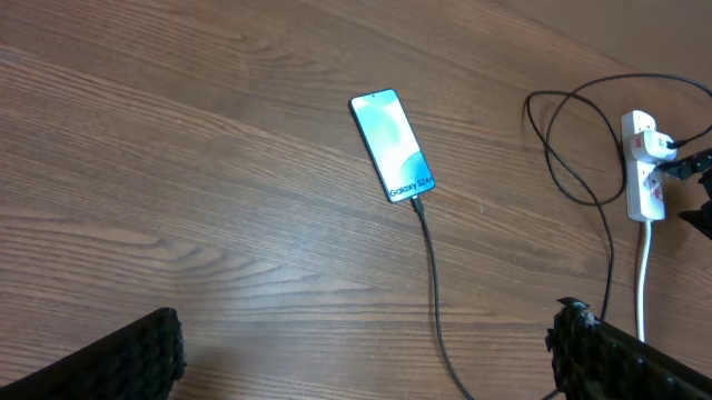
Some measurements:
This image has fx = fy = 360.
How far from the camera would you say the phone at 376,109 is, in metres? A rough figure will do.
around 0.51 m
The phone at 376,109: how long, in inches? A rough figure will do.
around 6 in
